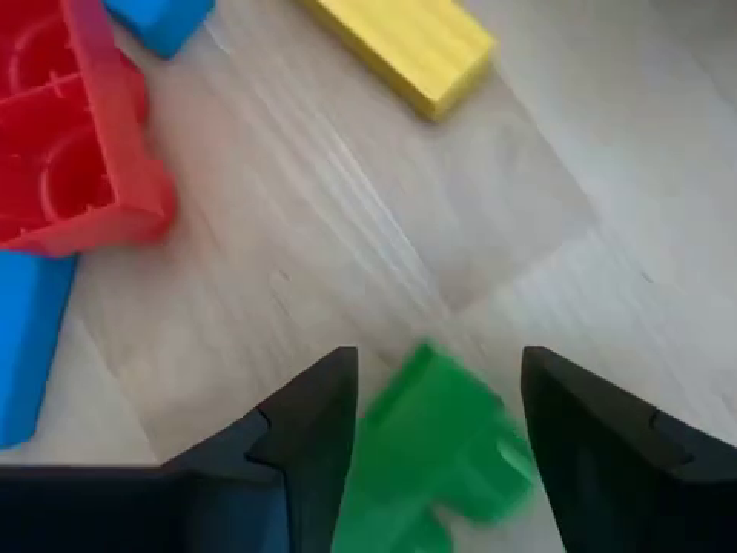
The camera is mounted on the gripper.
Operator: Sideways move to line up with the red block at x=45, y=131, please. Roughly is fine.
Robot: left: 9 cm
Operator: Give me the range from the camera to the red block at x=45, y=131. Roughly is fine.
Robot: 12 cm
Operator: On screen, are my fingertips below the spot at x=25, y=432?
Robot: no
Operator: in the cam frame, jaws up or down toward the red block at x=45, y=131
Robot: up
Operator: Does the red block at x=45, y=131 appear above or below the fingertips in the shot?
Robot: above
